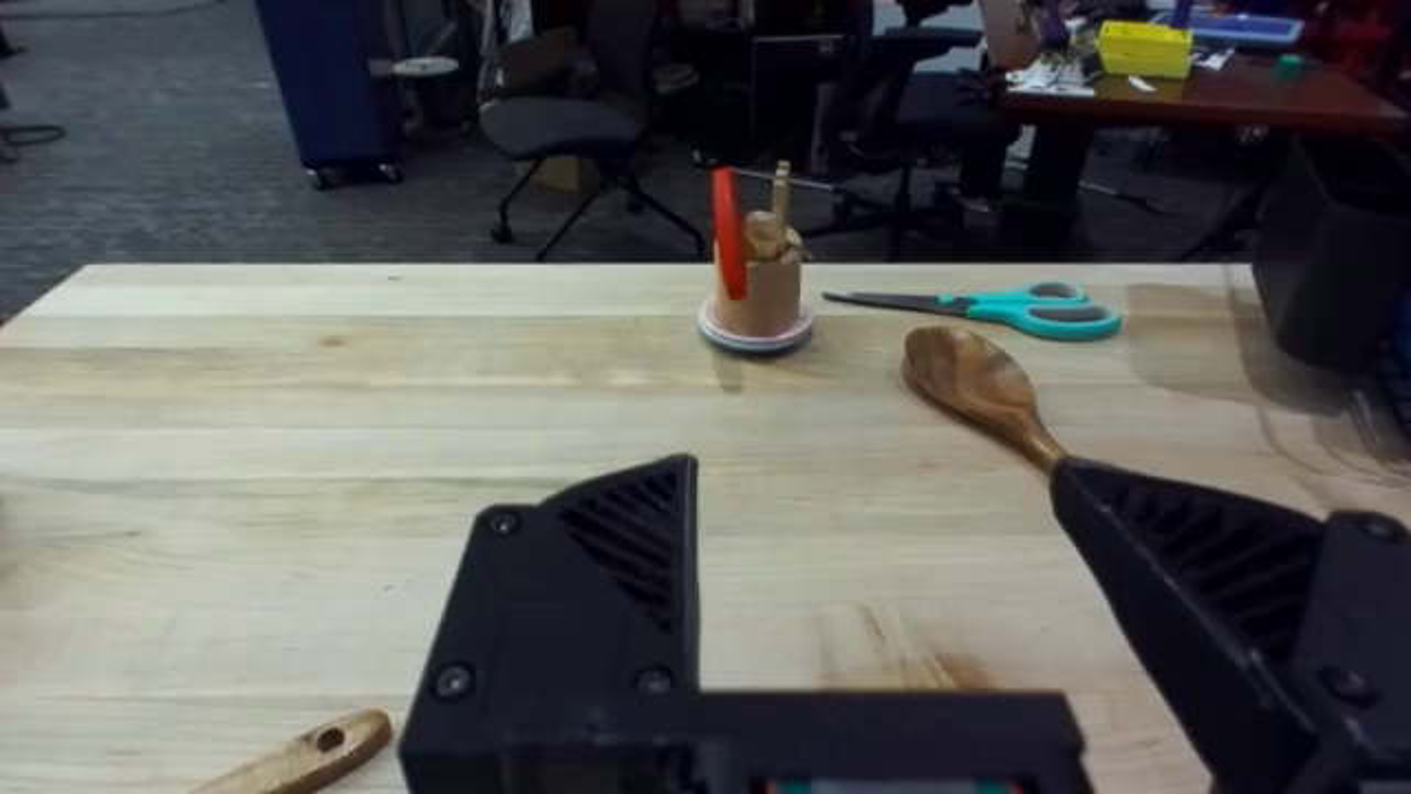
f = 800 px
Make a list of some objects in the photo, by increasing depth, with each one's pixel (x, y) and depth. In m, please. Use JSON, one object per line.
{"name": "black bin", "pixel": [1332, 256], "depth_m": 0.447}
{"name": "wooden utensil handle", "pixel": [1043, 451], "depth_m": 0.448}
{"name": "wooden spoon", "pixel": [964, 373], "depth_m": 0.500}
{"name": "brown cup", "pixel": [770, 307], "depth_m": 0.536}
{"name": "white plate", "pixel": [794, 336], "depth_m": 0.545}
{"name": "teal scissors", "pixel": [1063, 312], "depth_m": 0.585}
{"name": "brown desk", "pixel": [1246, 91], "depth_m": 1.718}
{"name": "yellow box", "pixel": [1140, 49], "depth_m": 1.762}
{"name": "black office chair", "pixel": [885, 113], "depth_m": 2.108}
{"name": "black office chair", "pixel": [607, 129], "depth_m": 2.344}
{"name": "blue cabinet", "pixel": [331, 60], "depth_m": 3.039}

